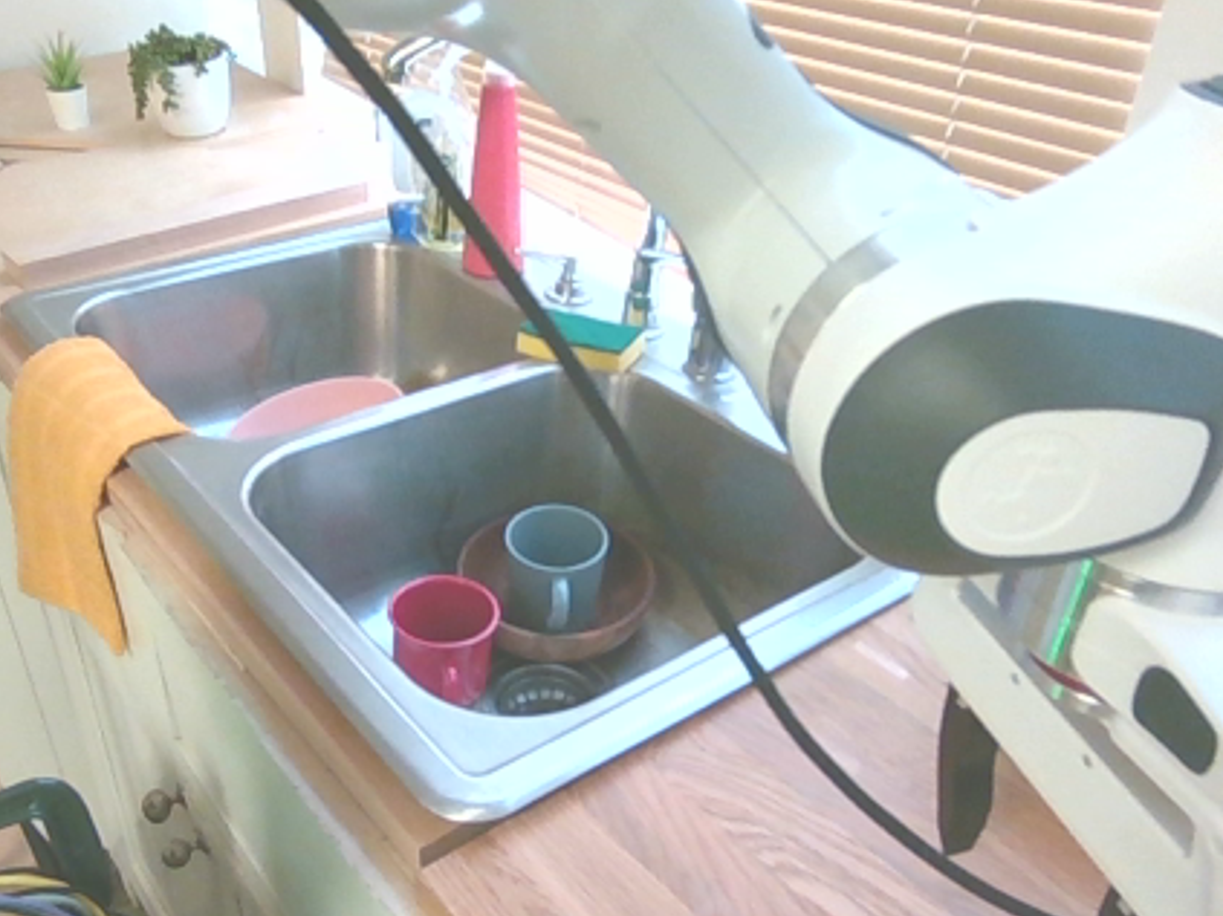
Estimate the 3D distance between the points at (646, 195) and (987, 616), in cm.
22.2
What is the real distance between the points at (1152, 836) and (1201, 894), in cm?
2.4
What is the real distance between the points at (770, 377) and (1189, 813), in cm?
19.6
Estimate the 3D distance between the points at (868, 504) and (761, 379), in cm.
7.0
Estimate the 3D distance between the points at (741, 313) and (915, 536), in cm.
10.6
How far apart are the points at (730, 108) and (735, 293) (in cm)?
5.8
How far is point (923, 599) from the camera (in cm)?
50.1
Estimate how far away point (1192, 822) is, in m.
0.366
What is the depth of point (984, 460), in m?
0.290
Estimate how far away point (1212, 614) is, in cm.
34.2
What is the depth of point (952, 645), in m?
0.484
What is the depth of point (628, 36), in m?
0.331
